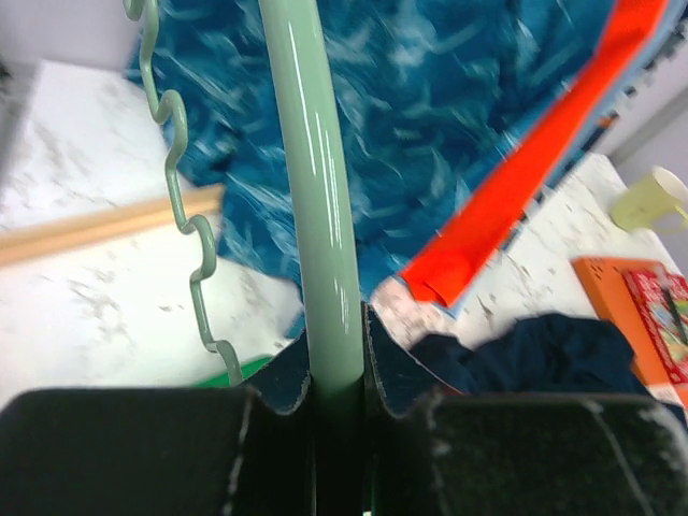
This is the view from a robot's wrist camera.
Input: i need the depth for point (249, 69)
(Unit: inches) No need to be exact.
Output: 20
Input: What's the distance between point (197, 49) and point (239, 297) in inches? No need to be exact.
Output: 12
Input: What distance separates point (525, 385) from the camera in inches? No need to be exact.
Output: 20
Input: Camera distance of point (197, 49) in inches? No need to be exact.
Output: 20
Input: Does the gap between the lens and point (441, 311) exceed 10 inches? Answer yes or no.
Output: Yes.
Input: Say the depth of point (239, 297). (Unit: inches) No need to be exact.
Output: 19
Input: Tell me how far into the scene point (592, 346) sits, measured from the camera. (Unit: inches) No need to be exact.
Output: 22
